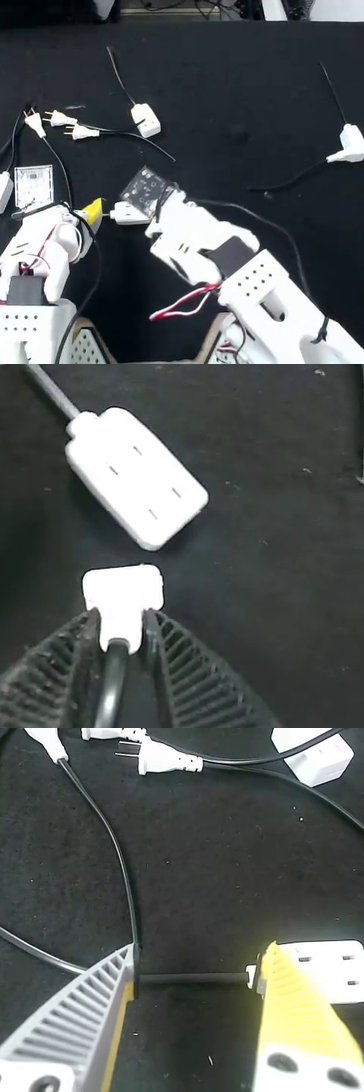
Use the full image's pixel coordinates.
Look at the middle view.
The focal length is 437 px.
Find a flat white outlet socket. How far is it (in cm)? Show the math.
Location: (138, 490)
Opposite edges: (78, 415), (181, 527)
Size in pixels = sqrt((181 - 78)**2 + (527 - 415)**2) = 152 px
Actual size ~ 5.9 cm
Distance from the camera = focal length * actual size / size in pixels = 437 * 5.9 / 152 = 17.0 cm
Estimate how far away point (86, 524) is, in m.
0.18
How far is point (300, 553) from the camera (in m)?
0.19
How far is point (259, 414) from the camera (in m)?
0.19
